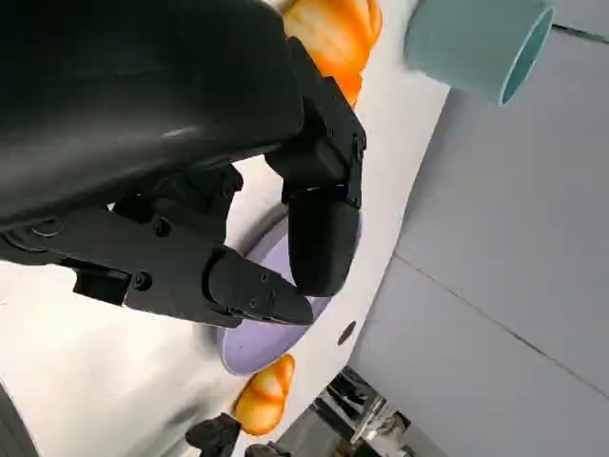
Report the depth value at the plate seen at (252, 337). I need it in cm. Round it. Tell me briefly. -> Roughly 38 cm.
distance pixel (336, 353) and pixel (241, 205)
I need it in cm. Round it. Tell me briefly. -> roughly 51 cm
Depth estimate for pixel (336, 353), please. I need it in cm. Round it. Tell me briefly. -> It's about 71 cm away.
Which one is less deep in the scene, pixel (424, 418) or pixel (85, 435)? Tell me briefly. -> Pixel (85, 435), by the look of it.
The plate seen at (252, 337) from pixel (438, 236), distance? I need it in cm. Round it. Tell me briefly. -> Estimated: 34 cm.
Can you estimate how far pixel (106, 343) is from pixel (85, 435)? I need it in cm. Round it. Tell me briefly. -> ~9 cm
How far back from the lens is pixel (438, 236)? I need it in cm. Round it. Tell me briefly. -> It's 57 cm away.
